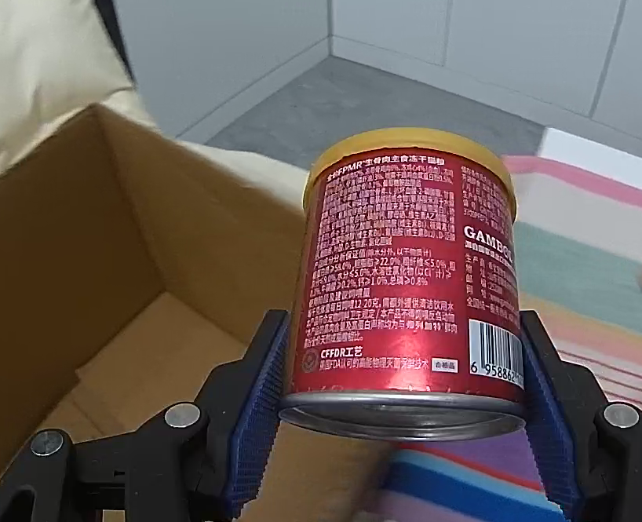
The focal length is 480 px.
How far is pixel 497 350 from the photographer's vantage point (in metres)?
0.088

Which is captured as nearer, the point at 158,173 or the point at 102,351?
the point at 158,173

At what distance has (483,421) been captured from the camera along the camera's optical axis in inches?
3.70

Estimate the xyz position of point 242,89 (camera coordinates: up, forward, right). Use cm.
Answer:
(49.0, 133.4, -23.9)

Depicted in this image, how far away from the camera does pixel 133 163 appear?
32.3 cm

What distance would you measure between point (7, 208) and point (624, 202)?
1.885 ft

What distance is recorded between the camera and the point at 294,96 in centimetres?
143.2

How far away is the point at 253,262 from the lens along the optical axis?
12.11 inches

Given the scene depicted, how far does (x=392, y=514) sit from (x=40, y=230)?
31.4cm

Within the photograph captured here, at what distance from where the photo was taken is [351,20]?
142.7 centimetres

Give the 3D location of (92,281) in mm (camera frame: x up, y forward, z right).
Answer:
(-22, 378, -195)

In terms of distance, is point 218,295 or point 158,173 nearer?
point 158,173

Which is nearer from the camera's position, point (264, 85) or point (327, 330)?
point (327, 330)

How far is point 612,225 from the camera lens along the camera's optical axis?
432 millimetres

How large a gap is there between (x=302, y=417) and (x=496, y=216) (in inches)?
2.45

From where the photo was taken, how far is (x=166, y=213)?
344 mm

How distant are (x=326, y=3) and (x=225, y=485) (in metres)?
1.603

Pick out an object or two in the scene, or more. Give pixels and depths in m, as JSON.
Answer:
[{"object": "open cardboard box", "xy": [8, 298], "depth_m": 0.306}, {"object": "striped cloth", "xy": [527, 515], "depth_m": 0.281}, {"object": "red can", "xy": [405, 290], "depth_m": 0.091}]
